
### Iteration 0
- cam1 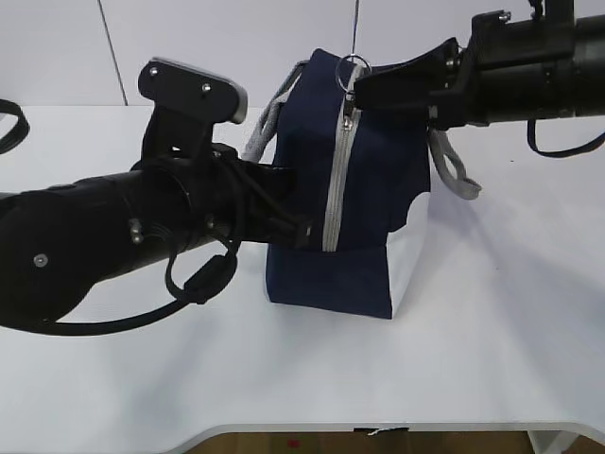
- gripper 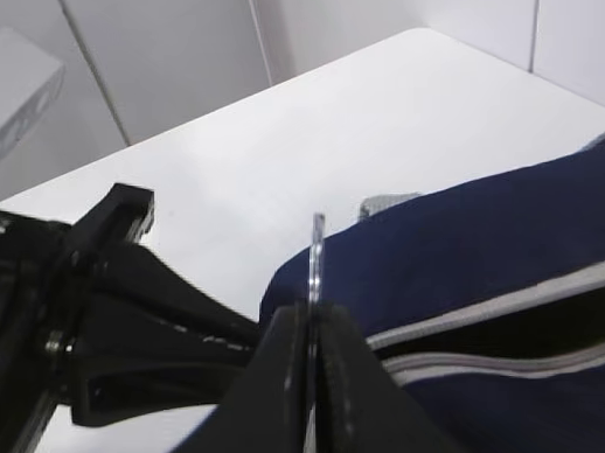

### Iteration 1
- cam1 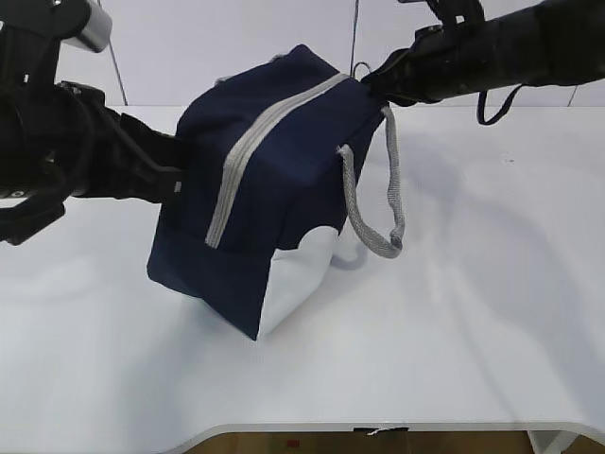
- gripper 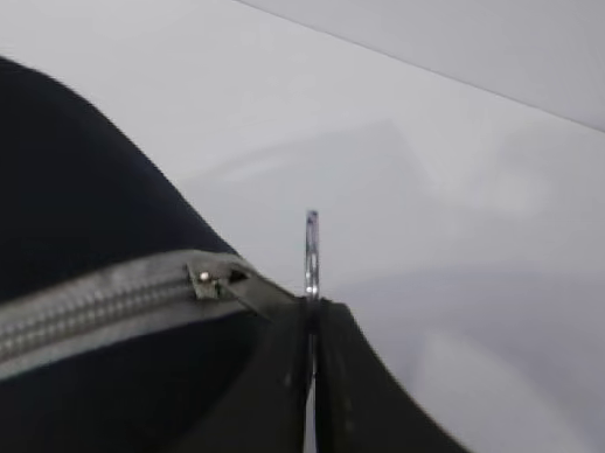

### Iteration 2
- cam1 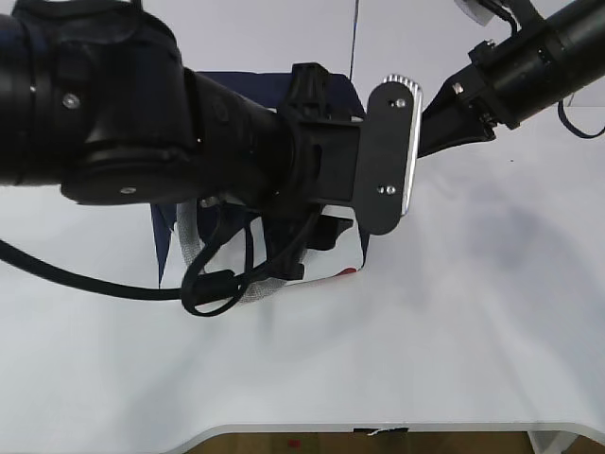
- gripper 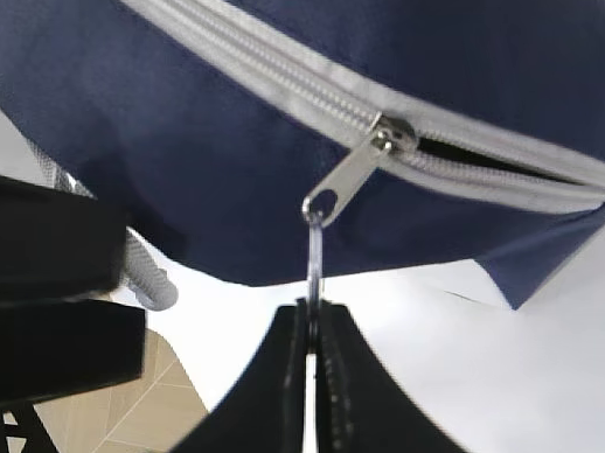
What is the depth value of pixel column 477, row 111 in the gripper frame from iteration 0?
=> It's roughly 63.1 cm from the lens.
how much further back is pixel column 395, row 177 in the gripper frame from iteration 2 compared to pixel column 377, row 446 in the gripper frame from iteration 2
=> Roughly 6.1 cm farther from the camera.
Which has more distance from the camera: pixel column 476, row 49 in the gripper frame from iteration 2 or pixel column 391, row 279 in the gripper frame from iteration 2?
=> Pixel column 391, row 279 in the gripper frame from iteration 2, it's more distant.
